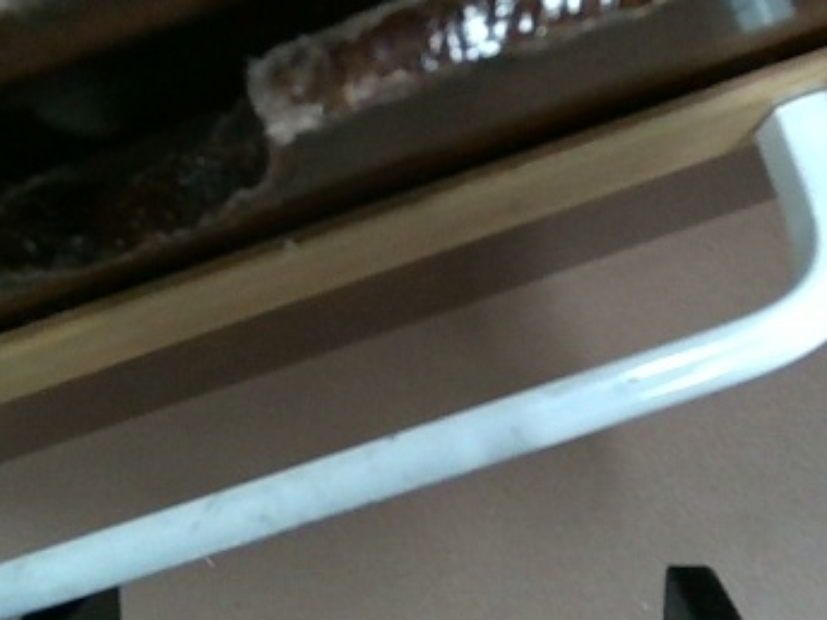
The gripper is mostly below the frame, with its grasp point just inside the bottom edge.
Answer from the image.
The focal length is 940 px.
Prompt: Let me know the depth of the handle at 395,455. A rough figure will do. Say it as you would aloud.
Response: five inches

